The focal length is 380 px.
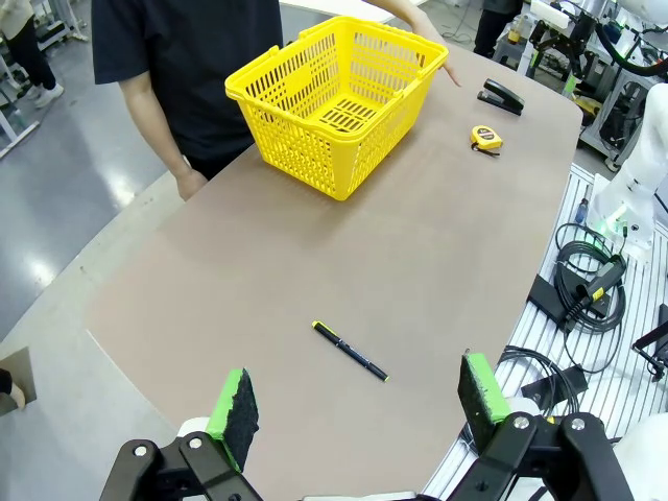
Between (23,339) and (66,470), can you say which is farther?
(23,339)

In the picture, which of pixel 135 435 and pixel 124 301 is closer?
pixel 124 301

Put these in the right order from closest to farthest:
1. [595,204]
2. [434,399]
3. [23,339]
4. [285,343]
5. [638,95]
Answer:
1. [434,399]
2. [285,343]
3. [595,204]
4. [23,339]
5. [638,95]

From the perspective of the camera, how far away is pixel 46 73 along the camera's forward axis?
7.379 feet

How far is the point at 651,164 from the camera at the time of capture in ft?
2.074

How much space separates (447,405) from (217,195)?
0.527 metres

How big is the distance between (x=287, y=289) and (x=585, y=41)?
2.277 ft

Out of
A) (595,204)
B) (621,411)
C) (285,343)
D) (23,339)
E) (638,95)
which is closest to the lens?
(285,343)

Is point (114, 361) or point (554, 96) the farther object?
point (554, 96)

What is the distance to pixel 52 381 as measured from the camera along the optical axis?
127.8cm

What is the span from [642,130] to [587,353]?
1.789 feet

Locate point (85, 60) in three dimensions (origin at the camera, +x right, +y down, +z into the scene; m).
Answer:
(-2.449, -1.918, 2.827)

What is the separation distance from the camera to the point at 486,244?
621 millimetres

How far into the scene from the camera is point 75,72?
2.707m

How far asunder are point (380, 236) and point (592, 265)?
568mm

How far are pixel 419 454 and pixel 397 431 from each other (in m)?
0.045

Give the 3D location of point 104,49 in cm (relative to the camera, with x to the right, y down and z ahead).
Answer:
(-43.0, -38.6, 55.0)

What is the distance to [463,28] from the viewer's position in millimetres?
3058

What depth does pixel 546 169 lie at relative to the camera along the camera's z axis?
2.376 feet

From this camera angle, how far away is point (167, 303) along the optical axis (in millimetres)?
563

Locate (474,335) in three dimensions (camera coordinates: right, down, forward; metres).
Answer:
(0.216, 0.124, 0.537)

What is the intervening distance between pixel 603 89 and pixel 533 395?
8.700ft

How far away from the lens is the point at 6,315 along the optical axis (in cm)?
144.8
